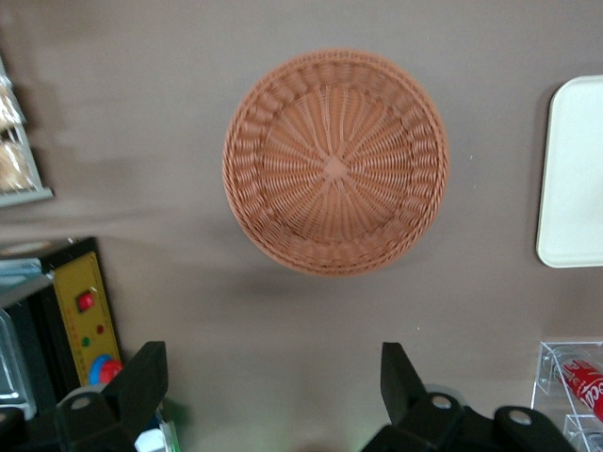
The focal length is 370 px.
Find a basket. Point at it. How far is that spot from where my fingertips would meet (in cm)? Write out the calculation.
Where the fingertips would meet: pixel (276, 347), depth ≈ 16.3 cm
Basket: pixel (335, 162), depth ≈ 51.4 cm
Forward = object depth - fingertip depth = 51.4 - 16.3 = 35.1 cm
Right of the fingertips ≈ 5.7 cm
Down from the fingertips ≈ -14.9 cm
Distance = sqrt(forward^2 + right^2 + down^2) = sqrt(35.1^2 + 5.7^2 + (-14.9)^2) = 38.6 cm
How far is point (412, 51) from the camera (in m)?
0.487
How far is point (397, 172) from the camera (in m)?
0.511
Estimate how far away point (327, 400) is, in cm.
62.0
